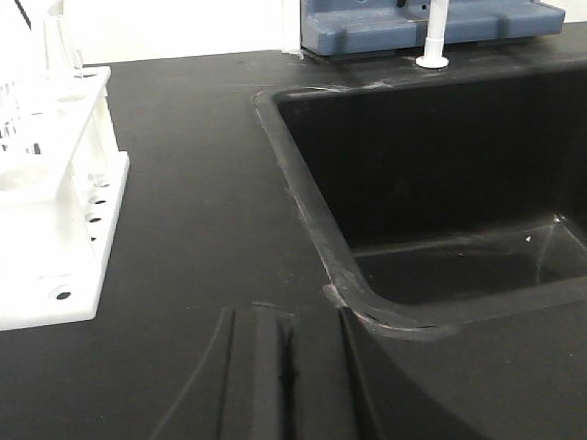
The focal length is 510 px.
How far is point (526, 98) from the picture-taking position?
71.9cm

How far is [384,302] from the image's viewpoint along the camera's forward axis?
1.100 ft

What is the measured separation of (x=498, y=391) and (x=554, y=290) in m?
0.099

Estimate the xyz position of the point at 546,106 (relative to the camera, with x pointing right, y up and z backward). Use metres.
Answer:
(0.354, 0.160, -0.731)

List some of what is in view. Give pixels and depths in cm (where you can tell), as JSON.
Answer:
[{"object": "rack", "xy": [32, 210], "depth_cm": 30.0}, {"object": "deep black sink", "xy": [450, 175], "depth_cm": 76.0}, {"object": "clear tube", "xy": [60, 38]}]

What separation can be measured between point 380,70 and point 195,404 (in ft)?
2.244

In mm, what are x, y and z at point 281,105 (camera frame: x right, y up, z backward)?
(-15, 145, -645)

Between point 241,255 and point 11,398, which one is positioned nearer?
point 11,398

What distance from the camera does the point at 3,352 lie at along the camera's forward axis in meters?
0.307

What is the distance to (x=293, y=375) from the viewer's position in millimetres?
95

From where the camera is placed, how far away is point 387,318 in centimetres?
32.3

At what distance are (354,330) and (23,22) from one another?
0.707 meters

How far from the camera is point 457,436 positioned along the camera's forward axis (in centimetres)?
7.5

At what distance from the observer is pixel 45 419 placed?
0.878ft

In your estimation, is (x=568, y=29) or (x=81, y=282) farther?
(x=568, y=29)

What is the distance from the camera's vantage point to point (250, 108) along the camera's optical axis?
0.624 m

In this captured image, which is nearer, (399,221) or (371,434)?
(371,434)

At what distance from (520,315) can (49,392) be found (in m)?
0.278
